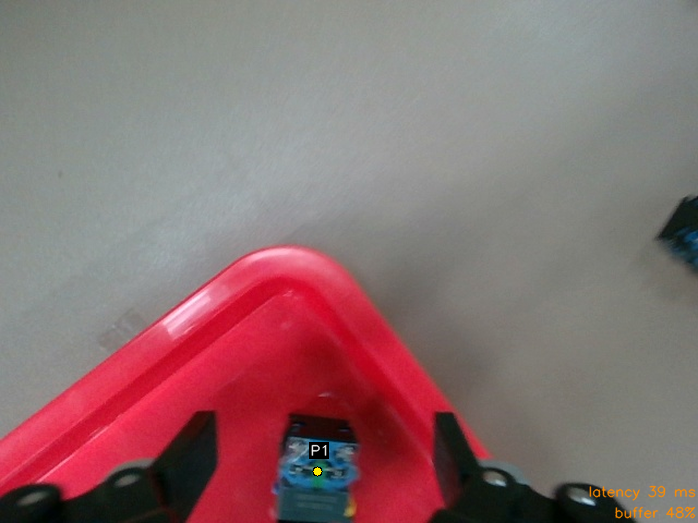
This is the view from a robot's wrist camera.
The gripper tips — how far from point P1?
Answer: 4.5 centimeters
